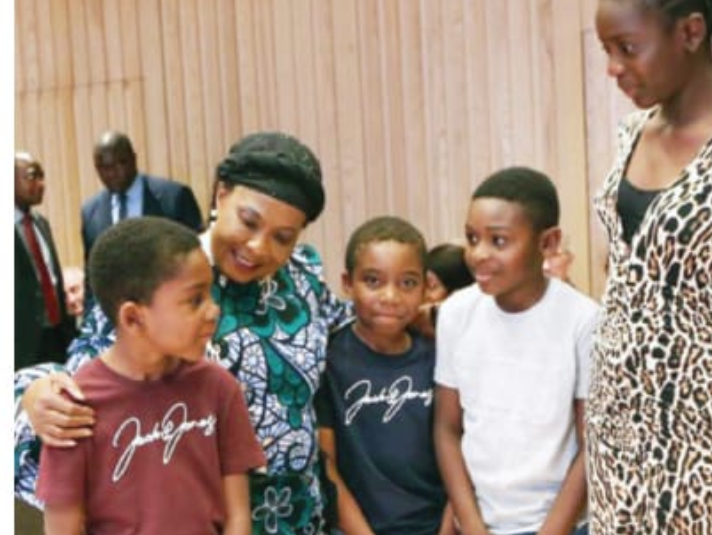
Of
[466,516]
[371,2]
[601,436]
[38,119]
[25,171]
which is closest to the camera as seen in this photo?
[601,436]

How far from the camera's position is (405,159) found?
192 inches

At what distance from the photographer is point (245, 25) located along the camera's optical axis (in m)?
5.22

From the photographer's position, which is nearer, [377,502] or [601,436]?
[601,436]

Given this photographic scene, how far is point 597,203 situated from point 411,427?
57 centimetres

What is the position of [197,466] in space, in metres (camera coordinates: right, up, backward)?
(-0.23, -0.29, -1.41)

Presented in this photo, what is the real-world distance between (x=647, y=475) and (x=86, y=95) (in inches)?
201

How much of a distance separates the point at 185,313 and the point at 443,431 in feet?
1.76

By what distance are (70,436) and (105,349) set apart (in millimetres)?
206

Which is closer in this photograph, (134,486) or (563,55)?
(134,486)

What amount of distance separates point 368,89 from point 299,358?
350cm

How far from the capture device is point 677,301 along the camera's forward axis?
3.89 feet

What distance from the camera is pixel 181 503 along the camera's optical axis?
1.39 m

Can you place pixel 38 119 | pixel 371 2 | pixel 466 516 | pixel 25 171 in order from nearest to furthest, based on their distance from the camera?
pixel 466 516 → pixel 25 171 → pixel 371 2 → pixel 38 119

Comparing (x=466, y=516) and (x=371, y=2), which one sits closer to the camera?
(x=466, y=516)

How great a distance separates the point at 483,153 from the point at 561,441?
10.7 ft

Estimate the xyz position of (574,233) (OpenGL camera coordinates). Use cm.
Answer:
(103, 16, -451)

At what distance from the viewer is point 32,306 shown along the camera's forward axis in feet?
12.3

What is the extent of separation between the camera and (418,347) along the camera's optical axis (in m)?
1.75

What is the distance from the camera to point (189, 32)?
539cm

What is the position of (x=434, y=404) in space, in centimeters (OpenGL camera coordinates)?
(14, -24, -170)

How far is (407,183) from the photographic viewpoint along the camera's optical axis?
4.90m

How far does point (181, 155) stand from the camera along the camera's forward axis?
5510 millimetres
